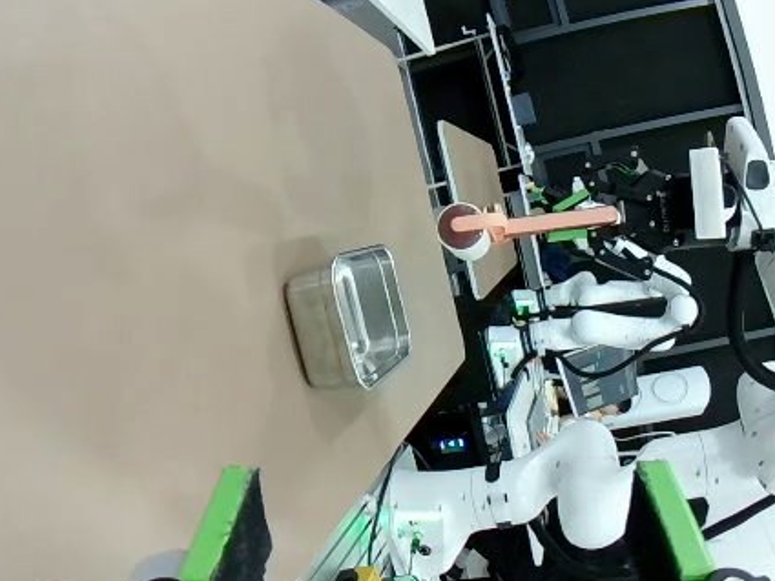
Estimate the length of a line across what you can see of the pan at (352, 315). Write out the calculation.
Physical size ≈ 11.7 cm
Edge pixels: (333, 258), (364, 388)
Size in the image = sqrt((364 - 333)^2 + (388 - 258)^2) = 134 px
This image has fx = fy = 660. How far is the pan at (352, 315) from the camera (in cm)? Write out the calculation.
Depth = focal length * physical size / size in the image = 660 * 11.7 / 134 = 57.6 cm
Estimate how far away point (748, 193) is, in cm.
55.5
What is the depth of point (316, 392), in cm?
61.2
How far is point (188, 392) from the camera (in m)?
0.422
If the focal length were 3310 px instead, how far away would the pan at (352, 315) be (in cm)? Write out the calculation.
Depth = focal length * physical size / size in the image = 3310 * 11.7 / 134 = 289.0 cm
